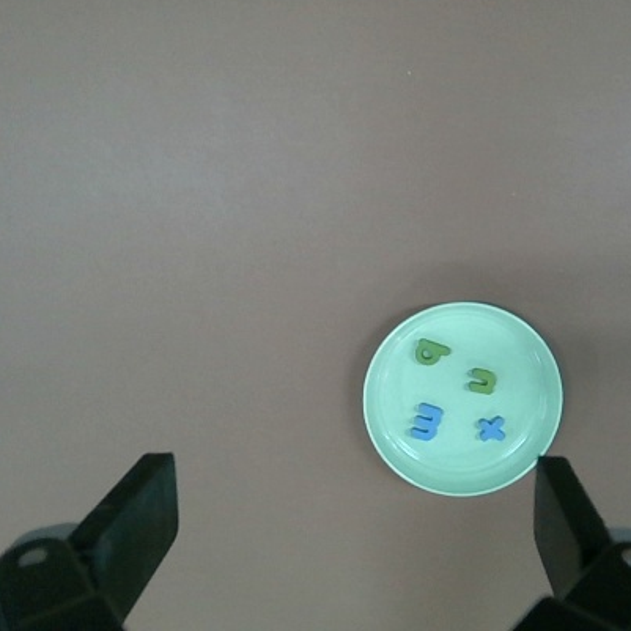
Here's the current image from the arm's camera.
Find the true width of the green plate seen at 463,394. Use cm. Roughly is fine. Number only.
20
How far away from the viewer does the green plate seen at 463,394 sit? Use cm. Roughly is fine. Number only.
63
